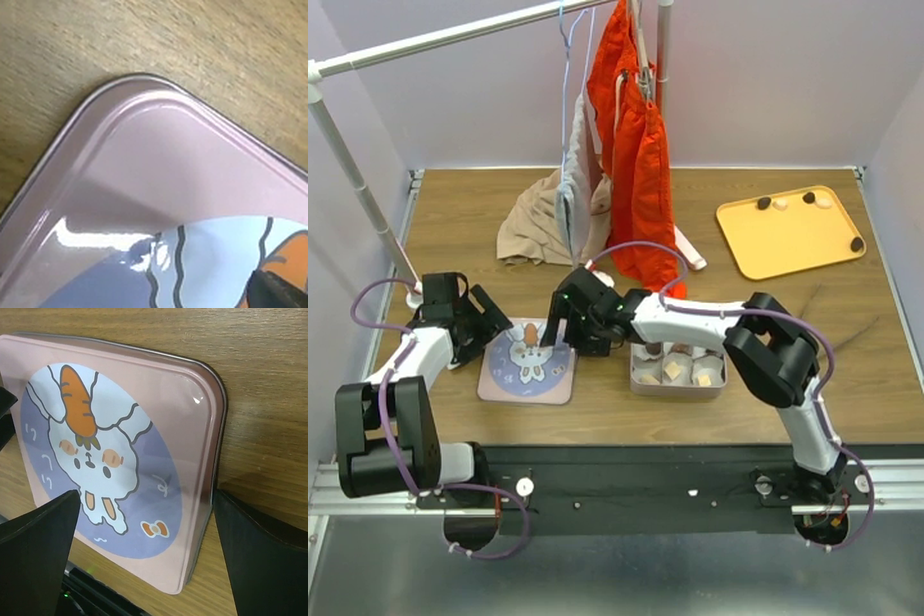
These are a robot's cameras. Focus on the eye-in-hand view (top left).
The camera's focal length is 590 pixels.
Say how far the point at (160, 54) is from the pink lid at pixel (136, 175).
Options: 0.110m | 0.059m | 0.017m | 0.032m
0.032m
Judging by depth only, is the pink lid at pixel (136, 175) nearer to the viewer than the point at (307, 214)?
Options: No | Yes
Yes
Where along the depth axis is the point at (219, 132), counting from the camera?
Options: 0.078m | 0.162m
0.162m
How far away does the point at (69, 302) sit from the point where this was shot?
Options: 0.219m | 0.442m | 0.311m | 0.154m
0.154m
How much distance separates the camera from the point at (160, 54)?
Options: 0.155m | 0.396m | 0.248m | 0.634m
0.155m
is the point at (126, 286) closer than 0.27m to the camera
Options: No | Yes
Yes
